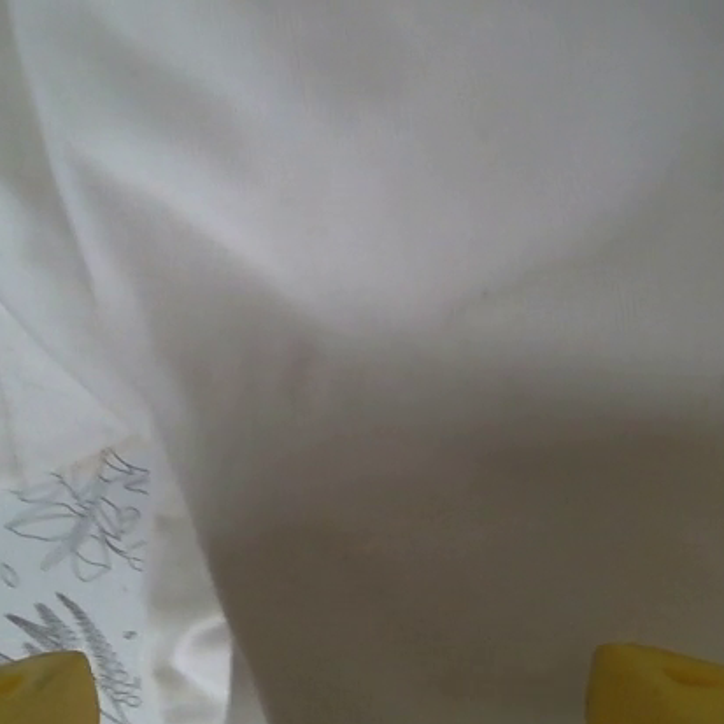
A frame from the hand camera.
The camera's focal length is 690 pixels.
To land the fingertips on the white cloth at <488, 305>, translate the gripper three centimetres right, four centimetres up and six centimetres forward.
